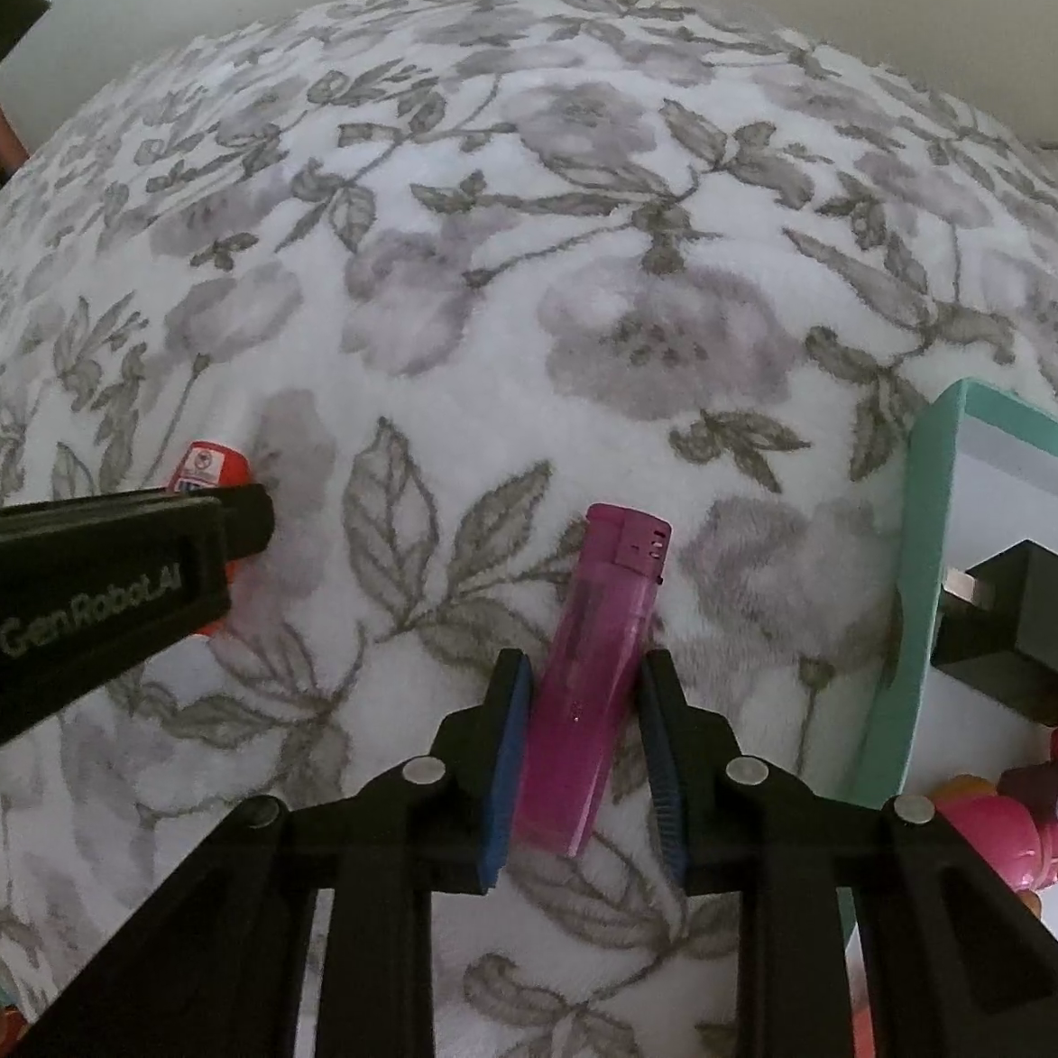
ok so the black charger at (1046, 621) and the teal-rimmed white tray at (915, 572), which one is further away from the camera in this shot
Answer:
My answer is the teal-rimmed white tray.
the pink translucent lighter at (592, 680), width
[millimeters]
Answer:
Maybe 19 millimetres.
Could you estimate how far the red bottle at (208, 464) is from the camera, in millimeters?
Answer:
The camera is 127 millimetres from the red bottle at (208, 464).
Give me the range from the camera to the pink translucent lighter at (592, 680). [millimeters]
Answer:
Its depth is about 113 millimetres.
